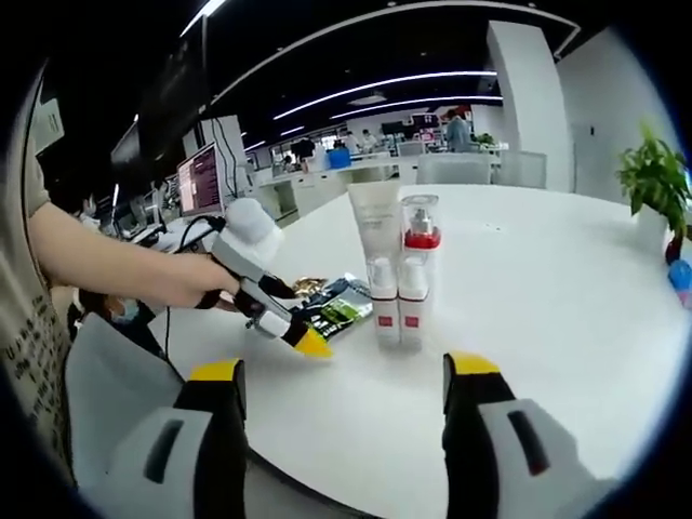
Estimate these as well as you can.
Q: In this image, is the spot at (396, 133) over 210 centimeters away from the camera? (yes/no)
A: yes
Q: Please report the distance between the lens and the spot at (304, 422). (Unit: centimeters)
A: Maybe 19.1 centimeters.
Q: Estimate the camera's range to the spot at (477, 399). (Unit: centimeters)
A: Its depth is about 6.2 centimeters.
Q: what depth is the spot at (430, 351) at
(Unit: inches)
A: About 9.5 inches.
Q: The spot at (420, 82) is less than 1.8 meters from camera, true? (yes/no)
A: no
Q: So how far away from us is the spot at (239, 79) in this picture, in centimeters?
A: Depth: 248.5 centimeters.
